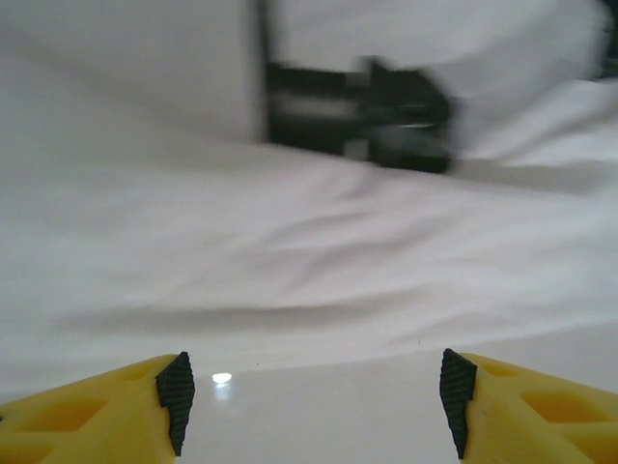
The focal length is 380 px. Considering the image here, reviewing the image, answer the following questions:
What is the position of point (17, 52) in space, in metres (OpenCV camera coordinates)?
(-0.107, -0.066, 0.138)

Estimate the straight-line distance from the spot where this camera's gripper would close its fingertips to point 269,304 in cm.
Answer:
9.0

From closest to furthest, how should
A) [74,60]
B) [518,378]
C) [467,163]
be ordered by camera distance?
[518,378], [74,60], [467,163]

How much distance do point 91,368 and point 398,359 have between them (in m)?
0.151

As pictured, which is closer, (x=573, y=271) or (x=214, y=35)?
(x=214, y=35)

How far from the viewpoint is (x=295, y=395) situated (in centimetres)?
19.6

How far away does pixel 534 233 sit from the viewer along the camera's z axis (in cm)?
20.9

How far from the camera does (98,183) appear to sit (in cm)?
15.3

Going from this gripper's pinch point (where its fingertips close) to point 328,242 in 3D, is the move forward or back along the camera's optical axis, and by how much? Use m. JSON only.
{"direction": "forward", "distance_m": 0.088}

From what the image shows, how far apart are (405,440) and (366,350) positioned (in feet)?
0.222

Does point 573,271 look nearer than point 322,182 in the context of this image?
No

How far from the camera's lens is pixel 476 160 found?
7.51 inches

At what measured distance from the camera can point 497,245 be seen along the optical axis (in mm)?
205

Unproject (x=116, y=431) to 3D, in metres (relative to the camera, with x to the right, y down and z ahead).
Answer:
(-0.032, 0.033, 0.062)

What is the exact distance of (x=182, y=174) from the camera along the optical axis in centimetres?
16.0

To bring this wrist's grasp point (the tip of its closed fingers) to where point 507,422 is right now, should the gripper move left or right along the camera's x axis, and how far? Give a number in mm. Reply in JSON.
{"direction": "right", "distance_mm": 32}

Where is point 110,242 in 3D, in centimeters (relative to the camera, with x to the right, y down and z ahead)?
(-8.4, 0.4, 15.9)

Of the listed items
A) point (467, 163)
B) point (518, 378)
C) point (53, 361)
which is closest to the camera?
point (518, 378)

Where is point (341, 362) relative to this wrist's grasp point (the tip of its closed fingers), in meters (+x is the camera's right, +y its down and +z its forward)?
(0.015, 0.034, 0.105)

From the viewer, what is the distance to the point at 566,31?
0.617 feet

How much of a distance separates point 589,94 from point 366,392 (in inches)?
7.82

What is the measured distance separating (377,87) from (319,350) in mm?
130

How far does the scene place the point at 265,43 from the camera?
15.7 cm

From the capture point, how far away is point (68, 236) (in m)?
0.155

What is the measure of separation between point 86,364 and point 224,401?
6.6 centimetres

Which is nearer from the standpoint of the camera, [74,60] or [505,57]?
[74,60]

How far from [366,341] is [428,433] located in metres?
0.078
